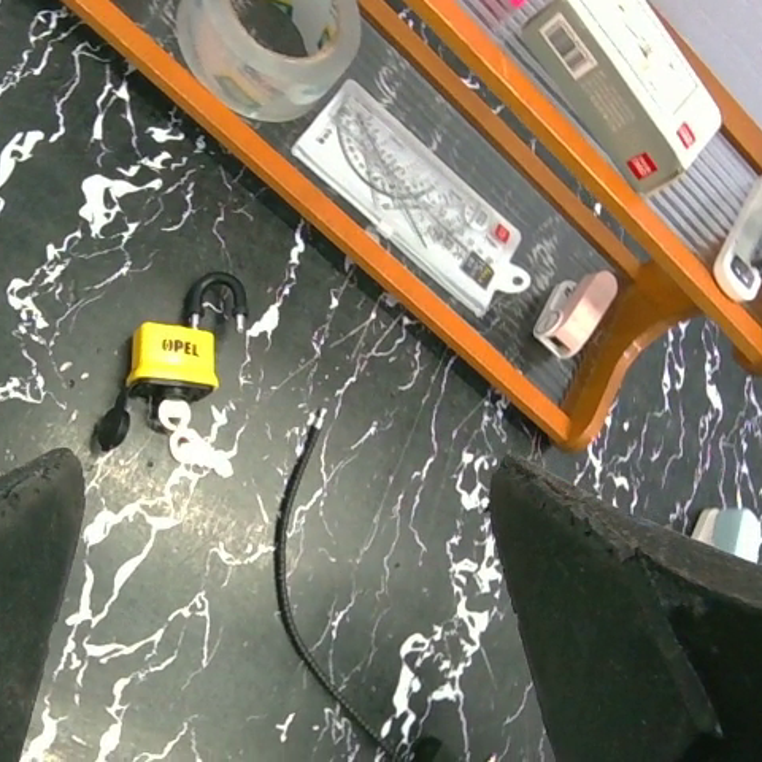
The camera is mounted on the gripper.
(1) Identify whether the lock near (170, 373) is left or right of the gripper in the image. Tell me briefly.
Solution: Confirmed: left.
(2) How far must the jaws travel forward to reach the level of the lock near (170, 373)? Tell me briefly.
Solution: About 6.6 inches.
